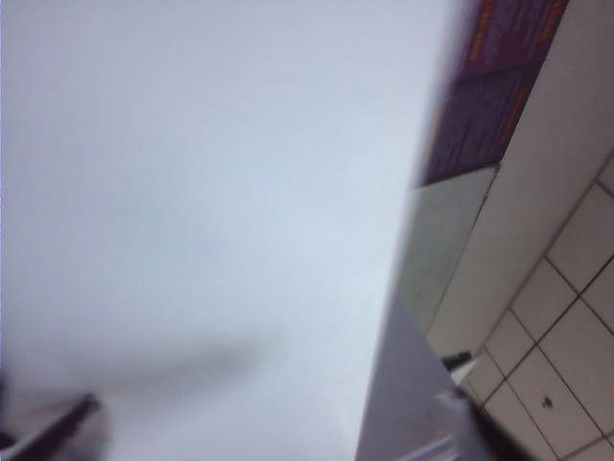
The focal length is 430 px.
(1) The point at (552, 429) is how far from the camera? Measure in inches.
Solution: Roughly 103.5 in
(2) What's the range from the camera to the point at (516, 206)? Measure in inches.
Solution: Roughly 78.1 in
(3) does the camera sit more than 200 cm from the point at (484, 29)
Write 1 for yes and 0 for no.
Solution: 0
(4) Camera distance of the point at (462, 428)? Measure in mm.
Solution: Roughly 92 mm
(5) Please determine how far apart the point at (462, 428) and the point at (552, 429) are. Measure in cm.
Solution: Roughly 311.6 cm
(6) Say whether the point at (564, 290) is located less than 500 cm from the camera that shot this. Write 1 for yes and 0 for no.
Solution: 1
